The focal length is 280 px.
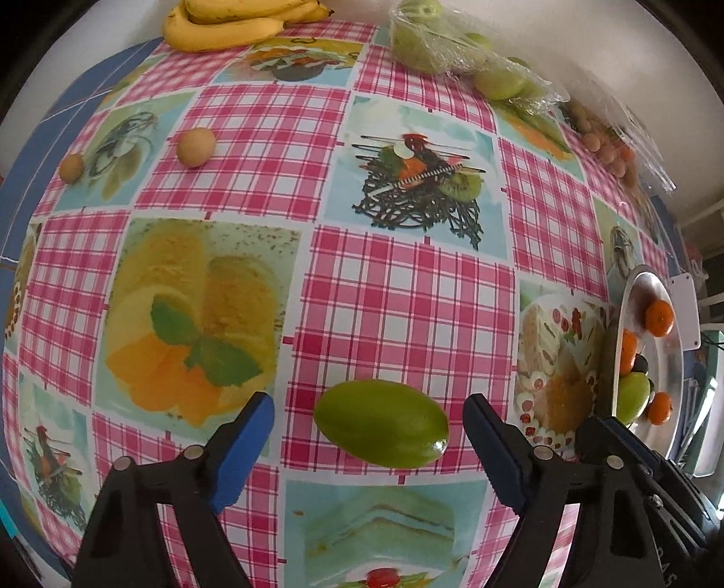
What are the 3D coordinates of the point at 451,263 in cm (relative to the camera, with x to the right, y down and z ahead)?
(4.8, -3.1, 15.0)

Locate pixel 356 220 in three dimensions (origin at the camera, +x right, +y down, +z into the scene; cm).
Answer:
(-0.5, -5.2, 14.4)

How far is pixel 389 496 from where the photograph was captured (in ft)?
0.40

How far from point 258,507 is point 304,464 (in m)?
0.04

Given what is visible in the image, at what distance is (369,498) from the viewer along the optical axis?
0.12 metres

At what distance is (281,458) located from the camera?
117 mm

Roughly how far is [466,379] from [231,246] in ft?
0.47

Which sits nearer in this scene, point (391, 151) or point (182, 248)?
point (182, 248)

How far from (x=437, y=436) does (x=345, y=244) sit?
10.2 cm

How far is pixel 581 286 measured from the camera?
17.1 centimetres

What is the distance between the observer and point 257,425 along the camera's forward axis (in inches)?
3.47

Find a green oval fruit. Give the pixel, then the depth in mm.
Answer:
(383, 423), 99 mm

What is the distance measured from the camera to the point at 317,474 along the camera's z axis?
0.12 m

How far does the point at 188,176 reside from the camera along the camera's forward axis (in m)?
0.13

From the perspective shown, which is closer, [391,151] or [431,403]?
[431,403]

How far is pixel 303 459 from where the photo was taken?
0.12m

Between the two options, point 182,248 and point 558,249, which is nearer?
point 182,248

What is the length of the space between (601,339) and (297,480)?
0.24 m
